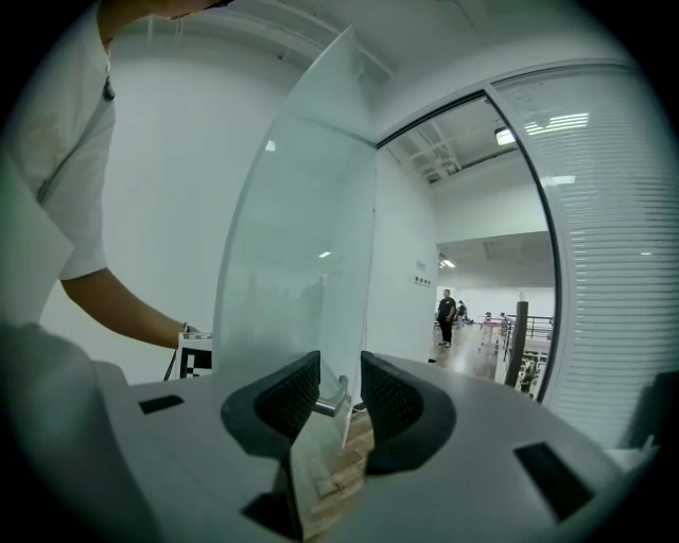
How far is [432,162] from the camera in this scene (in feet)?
6.824

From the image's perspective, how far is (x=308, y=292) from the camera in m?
0.937

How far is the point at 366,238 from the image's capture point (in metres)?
1.189

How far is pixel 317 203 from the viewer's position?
1.065m

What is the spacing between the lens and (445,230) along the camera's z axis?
230.3 cm

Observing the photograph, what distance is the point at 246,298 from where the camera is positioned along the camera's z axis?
0.721 meters

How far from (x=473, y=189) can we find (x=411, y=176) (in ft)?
3.571

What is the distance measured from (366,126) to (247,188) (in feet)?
4.288

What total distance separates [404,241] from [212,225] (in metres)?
1.757

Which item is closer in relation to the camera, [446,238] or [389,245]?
[389,245]

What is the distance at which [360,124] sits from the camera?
1.333m

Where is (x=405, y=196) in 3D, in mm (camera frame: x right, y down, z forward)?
(852, -965, 1852)

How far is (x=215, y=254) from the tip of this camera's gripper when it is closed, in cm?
88.9

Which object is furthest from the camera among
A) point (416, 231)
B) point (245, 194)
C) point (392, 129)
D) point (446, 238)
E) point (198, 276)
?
point (446, 238)

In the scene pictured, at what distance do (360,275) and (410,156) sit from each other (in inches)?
89.01

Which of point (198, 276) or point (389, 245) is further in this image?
point (389, 245)

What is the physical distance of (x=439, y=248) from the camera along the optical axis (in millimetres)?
2479

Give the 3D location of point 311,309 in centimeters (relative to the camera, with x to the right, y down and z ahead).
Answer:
(-16.6, 22.2, 93.6)

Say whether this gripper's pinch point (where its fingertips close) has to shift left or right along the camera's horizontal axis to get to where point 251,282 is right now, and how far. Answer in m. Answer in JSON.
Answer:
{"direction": "left", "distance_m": 0.433}

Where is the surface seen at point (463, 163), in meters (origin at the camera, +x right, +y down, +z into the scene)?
(2.098, -1.835, 1.998)

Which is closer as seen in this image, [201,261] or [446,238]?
[201,261]

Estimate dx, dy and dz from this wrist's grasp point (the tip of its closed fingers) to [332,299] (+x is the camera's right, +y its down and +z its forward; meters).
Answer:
(-0.036, 0.127, 0.924)

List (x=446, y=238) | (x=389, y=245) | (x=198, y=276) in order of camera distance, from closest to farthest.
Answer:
(x=198, y=276) → (x=389, y=245) → (x=446, y=238)

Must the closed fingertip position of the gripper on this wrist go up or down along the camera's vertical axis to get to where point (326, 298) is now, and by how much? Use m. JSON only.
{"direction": "down", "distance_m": 0.115}

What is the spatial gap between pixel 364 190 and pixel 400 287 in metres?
1.031

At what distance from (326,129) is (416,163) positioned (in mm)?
1769

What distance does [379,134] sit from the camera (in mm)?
1066
